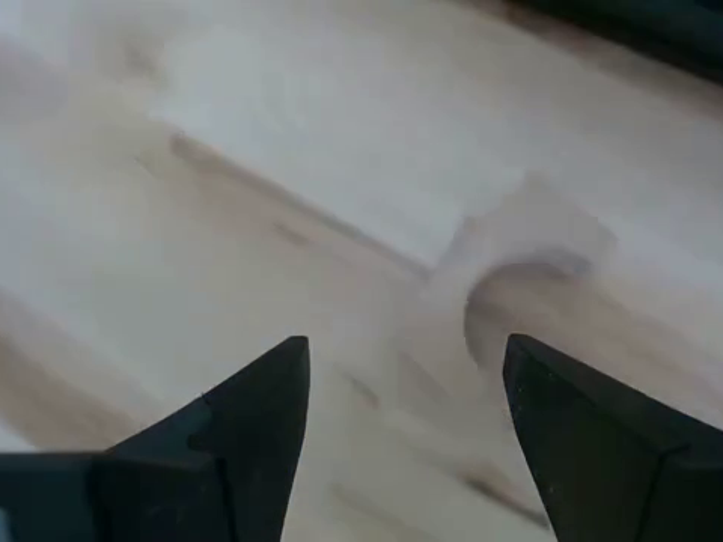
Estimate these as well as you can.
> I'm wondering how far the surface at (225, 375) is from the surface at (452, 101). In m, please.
About 0.124 m
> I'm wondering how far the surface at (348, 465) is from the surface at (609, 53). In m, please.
About 0.160 m
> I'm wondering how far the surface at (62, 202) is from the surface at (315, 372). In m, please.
About 0.124 m
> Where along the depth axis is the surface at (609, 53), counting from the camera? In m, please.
About 0.160 m
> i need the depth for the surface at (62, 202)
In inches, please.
About 7.6 in
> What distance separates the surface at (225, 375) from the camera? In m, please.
About 0.172 m
